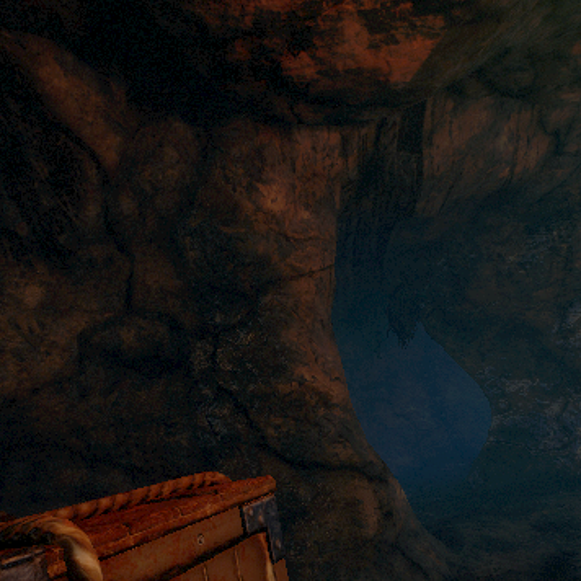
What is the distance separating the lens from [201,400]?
5526 mm

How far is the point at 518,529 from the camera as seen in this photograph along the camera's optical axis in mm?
6239

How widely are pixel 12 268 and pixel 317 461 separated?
11.1ft

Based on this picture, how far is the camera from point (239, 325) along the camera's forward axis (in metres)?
5.61

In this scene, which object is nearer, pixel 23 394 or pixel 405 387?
pixel 23 394

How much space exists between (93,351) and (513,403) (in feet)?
27.3

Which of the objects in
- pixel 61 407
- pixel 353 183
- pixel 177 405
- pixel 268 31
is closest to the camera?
pixel 268 31

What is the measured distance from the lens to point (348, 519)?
4810 mm

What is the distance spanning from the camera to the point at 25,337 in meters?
4.64

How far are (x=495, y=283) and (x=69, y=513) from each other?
8922 mm

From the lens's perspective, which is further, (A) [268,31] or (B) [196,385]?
(B) [196,385]

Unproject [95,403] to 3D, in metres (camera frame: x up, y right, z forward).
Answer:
(-1.17, -1.98, 5.13)

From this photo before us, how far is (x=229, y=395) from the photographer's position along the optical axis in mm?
5371

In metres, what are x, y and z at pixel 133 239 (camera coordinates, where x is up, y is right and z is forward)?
(0.48, -1.60, 5.37)

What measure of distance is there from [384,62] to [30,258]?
3.56 metres

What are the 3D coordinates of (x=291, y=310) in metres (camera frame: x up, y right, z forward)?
(-0.25, 0.00, 5.50)

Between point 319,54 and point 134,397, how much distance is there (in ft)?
12.0

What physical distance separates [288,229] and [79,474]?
10.9ft

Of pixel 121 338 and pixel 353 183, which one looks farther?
pixel 353 183

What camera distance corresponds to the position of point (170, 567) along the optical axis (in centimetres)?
114

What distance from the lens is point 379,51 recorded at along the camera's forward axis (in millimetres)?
4686

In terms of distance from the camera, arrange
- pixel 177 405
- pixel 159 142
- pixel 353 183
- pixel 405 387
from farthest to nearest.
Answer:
pixel 405 387 > pixel 353 183 > pixel 177 405 > pixel 159 142

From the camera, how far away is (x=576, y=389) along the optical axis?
29.7ft
